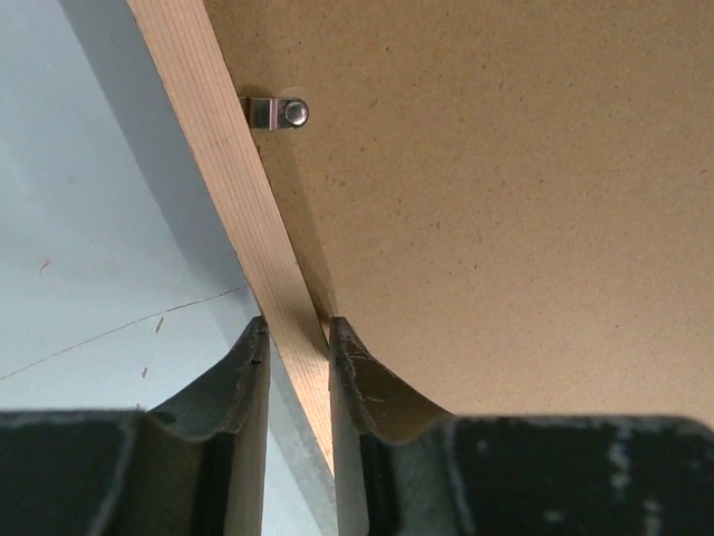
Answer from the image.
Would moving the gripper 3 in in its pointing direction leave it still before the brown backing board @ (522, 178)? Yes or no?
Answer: no
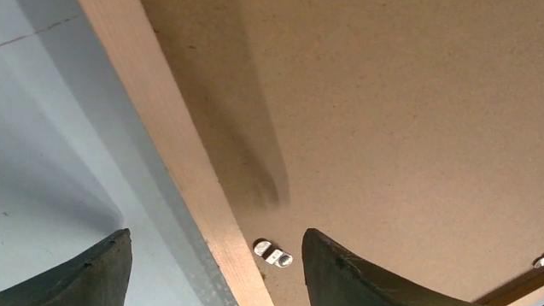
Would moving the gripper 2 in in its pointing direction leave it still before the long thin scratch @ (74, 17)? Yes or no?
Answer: no
